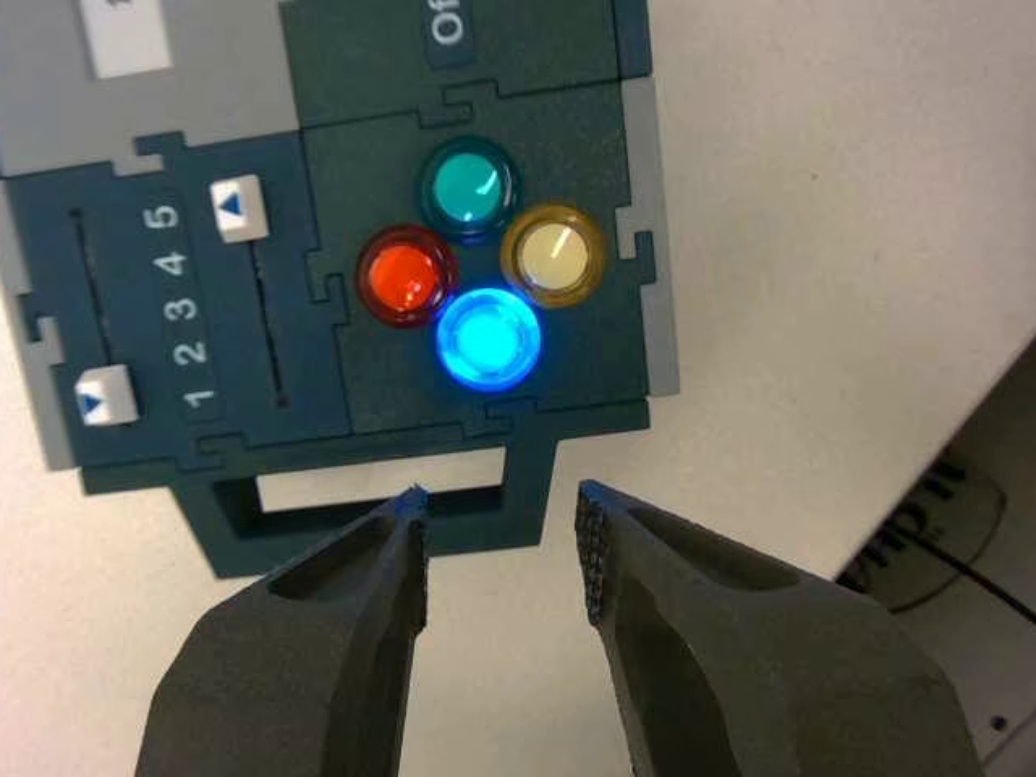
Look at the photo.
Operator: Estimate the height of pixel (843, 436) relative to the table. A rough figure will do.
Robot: ~0in
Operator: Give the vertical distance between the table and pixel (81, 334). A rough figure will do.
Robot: ~3in
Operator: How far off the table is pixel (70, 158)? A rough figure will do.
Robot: ~3in
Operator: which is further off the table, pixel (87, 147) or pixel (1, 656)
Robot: pixel (87, 147)
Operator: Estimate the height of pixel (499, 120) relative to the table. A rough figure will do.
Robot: ~3in
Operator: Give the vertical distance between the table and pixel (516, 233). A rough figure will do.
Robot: ~4in
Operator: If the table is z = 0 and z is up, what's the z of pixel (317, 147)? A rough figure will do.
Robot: ~3in
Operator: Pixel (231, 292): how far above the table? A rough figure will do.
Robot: ~3in
